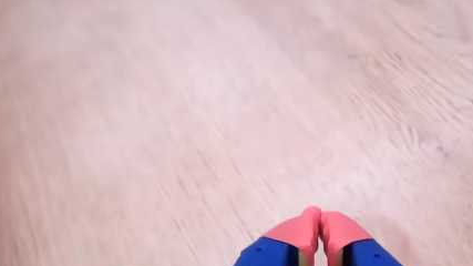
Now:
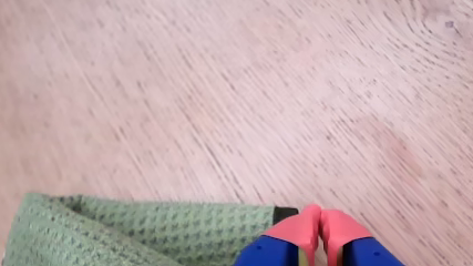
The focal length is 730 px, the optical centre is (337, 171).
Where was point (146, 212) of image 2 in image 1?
moved
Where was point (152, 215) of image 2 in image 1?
moved
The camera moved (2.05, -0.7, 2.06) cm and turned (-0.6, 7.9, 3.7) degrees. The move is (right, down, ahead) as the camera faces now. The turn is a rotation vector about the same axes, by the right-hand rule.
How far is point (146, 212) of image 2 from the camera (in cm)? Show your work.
In image 1: it moved, so can't triangulate
Estimated depth ≈ 24.1 cm
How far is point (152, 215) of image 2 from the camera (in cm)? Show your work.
In image 1: it moved, so can't triangulate
Estimated depth ≈ 23.9 cm
